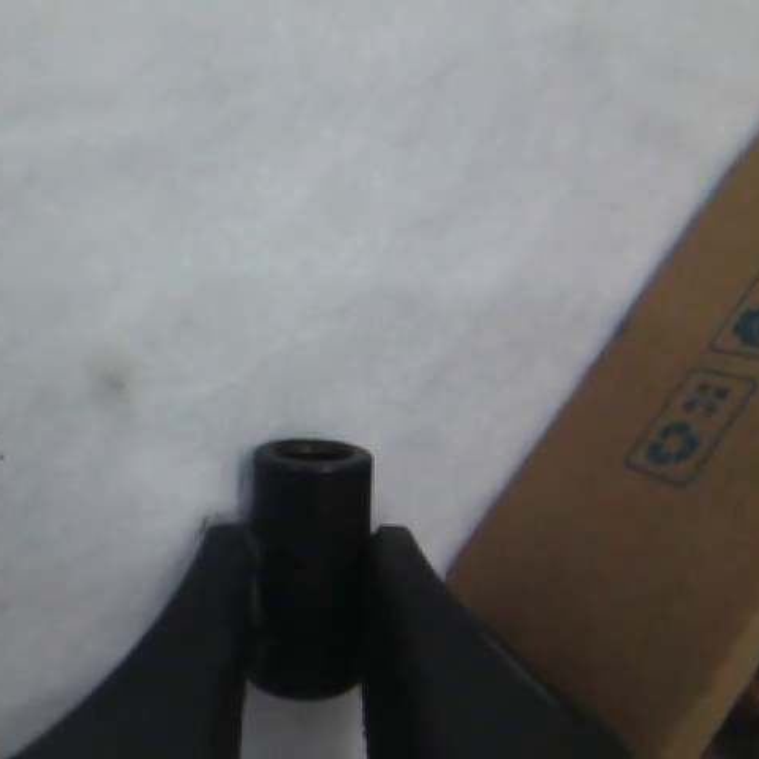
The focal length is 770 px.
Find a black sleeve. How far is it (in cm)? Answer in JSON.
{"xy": [312, 563], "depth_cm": 10.5}
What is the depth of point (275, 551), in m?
0.106
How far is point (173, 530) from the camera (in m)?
0.119
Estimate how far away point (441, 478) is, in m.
0.132
